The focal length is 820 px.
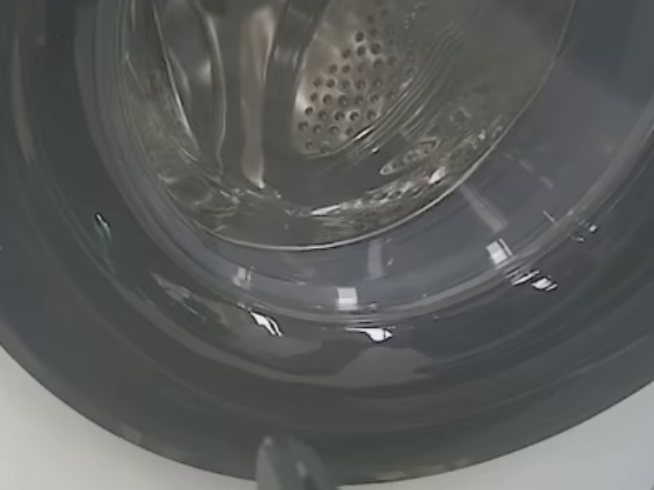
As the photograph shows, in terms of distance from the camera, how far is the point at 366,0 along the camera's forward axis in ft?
1.501

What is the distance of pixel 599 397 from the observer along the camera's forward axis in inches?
20.28

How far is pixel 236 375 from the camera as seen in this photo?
0.450m

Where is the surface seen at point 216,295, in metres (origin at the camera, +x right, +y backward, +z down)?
(-0.060, -0.456, 0.028)

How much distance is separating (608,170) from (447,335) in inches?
4.76

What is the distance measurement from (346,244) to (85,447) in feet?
0.658

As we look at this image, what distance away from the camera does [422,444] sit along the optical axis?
498mm

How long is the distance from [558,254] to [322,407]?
15.5cm

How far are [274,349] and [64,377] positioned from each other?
0.119 metres

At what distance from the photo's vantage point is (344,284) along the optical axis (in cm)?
50.5

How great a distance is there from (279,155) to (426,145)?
88 mm

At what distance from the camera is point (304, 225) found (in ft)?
1.659

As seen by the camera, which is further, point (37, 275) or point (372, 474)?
point (372, 474)

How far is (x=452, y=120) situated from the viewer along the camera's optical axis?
0.510m

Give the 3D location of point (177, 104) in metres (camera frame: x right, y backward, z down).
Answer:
(-0.078, -0.436, -0.075)

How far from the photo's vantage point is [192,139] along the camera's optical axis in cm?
45.0

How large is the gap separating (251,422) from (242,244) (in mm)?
102

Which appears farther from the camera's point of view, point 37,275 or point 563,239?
point 563,239

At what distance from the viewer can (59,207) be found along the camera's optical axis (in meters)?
0.388

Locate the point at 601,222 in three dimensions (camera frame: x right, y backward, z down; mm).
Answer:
(144, -496, -10)
